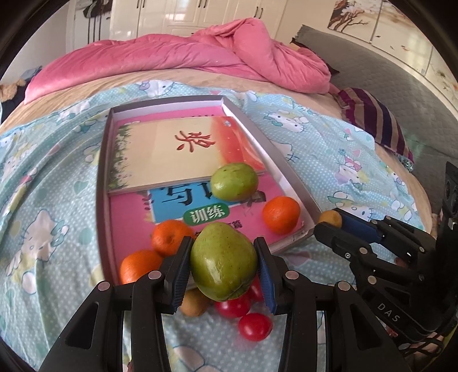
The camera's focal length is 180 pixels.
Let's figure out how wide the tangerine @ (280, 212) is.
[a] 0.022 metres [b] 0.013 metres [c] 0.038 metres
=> [c] 0.038 metres
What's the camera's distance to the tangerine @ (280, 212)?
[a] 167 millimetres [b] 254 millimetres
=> [a] 167 millimetres
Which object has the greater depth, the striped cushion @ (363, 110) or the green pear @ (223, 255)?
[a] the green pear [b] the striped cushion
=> [b] the striped cushion
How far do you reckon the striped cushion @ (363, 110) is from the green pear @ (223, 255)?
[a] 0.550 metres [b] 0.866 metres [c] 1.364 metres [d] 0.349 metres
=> [b] 0.866 metres
